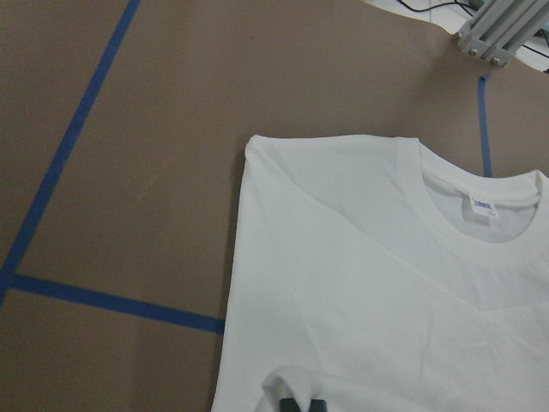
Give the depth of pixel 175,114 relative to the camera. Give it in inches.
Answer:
14 in.
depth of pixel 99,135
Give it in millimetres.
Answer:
326 mm.
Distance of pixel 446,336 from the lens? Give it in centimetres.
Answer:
33 cm.
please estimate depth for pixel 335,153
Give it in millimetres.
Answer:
382 mm.
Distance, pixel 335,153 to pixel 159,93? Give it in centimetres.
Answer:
17 cm.
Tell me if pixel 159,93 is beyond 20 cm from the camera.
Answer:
Yes.
